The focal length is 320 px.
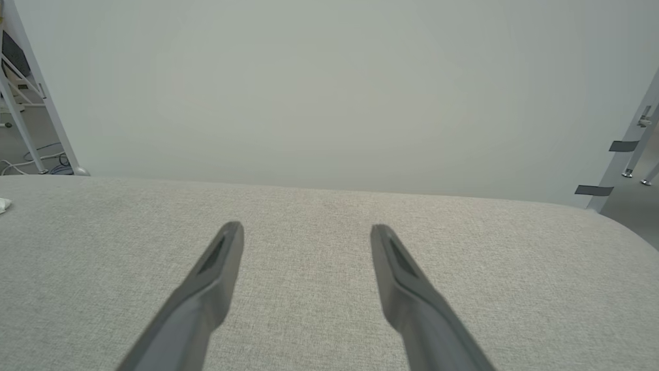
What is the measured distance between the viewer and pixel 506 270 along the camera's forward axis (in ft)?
1.08

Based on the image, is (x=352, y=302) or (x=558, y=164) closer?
(x=352, y=302)

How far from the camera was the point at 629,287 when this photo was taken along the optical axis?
0.32m

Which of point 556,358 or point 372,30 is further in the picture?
point 372,30

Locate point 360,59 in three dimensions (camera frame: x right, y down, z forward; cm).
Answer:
(5.2, -21.9, 57.9)

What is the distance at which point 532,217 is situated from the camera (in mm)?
428

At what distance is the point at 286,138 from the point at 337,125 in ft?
0.35

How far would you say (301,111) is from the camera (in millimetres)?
635

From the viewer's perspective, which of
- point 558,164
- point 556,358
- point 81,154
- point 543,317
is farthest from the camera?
point 81,154

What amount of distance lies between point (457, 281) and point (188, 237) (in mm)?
280

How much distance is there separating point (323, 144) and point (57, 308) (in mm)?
512

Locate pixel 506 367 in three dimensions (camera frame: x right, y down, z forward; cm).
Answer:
(12.8, 13.2, 23.7)

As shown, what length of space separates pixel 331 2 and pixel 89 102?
0.57m

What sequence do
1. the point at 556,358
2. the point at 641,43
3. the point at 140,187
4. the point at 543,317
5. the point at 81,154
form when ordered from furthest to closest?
1. the point at 81,154
2. the point at 641,43
3. the point at 140,187
4. the point at 543,317
5. the point at 556,358

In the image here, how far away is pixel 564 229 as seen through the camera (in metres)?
0.41

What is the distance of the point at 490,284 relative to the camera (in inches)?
12.15

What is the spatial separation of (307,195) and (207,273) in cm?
36.8

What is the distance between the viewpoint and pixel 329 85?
1.988ft

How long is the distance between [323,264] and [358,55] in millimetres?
404

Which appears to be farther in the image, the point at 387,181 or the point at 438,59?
the point at 387,181

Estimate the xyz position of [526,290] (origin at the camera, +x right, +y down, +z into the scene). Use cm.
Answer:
(18.1, 9.7, 30.7)

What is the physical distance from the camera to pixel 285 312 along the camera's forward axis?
26.1cm

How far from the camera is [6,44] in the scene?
5.915 feet
